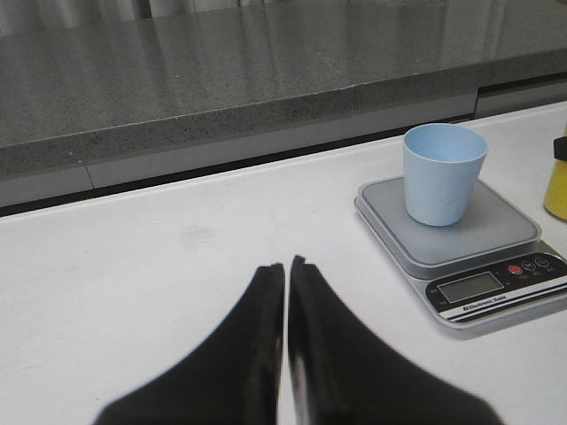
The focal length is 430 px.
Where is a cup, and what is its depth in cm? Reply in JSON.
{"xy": [430, 189], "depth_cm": 40.7}
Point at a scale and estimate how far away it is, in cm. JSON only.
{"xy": [485, 267], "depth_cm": 40.8}
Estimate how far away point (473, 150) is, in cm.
41.4
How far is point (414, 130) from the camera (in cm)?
42.9
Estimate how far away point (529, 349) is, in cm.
35.8
